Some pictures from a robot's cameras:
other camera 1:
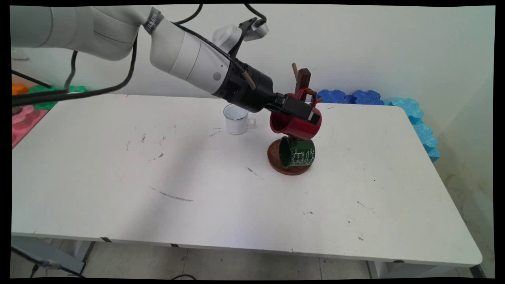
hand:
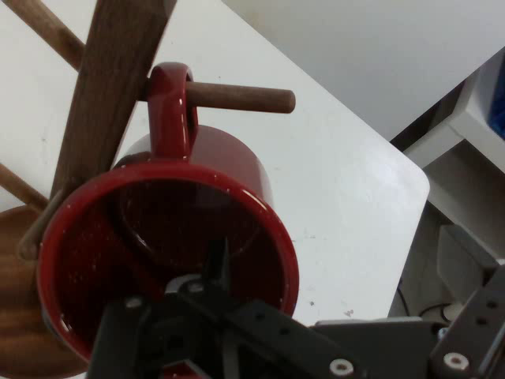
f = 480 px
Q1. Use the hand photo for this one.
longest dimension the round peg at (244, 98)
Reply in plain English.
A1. The real-world length of the round peg at (244, 98) comes to approximately 4.3 centimetres.

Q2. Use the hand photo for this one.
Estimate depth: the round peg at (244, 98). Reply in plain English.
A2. The camera sees the round peg at (244, 98) at a depth of 18.6 centimetres.

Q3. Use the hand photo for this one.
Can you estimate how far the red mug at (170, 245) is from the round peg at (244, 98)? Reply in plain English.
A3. The round peg at (244, 98) and the red mug at (170, 245) sit about 10.4 centimetres from each other.

